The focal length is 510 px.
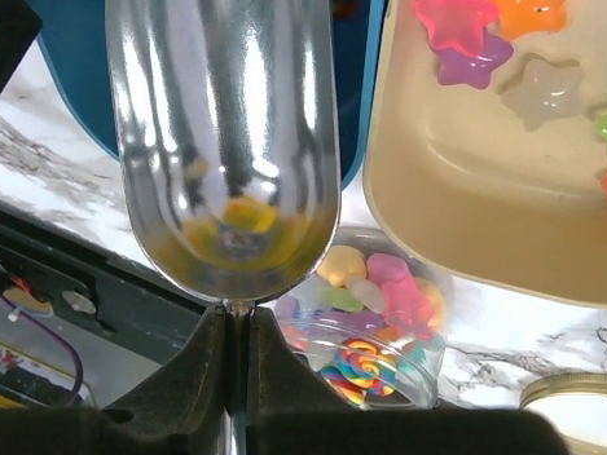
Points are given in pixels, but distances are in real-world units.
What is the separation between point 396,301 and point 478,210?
0.189 feet

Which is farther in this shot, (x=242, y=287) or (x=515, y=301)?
(x=515, y=301)

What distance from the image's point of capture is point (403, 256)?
0.762ft

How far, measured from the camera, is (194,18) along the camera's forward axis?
0.371 ft

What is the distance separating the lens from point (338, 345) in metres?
0.219

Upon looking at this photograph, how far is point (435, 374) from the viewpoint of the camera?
23.0 centimetres

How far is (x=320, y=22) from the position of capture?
4.80 inches

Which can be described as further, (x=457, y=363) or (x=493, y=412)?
(x=457, y=363)

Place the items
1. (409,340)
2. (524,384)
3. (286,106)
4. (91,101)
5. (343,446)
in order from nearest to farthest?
(343,446), (286,106), (91,101), (409,340), (524,384)

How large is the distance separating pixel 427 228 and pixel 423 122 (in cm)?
3.5

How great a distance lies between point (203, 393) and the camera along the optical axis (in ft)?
0.266

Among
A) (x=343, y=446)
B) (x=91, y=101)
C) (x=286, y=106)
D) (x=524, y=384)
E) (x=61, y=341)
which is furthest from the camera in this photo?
(x=61, y=341)

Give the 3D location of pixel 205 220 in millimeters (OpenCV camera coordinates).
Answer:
(-26, -2, 131)

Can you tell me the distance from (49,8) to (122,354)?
39.6 centimetres

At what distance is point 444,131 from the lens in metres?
0.173

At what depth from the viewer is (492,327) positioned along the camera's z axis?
0.844 ft

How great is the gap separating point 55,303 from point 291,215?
363mm

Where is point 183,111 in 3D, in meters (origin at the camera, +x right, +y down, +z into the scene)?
(-0.029, -0.028, 0.122)

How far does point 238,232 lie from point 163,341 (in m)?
0.311

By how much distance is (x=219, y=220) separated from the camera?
0.428ft

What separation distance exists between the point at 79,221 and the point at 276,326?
9.32 inches

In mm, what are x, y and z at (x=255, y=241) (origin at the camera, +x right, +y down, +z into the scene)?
(-12, 4, 130)
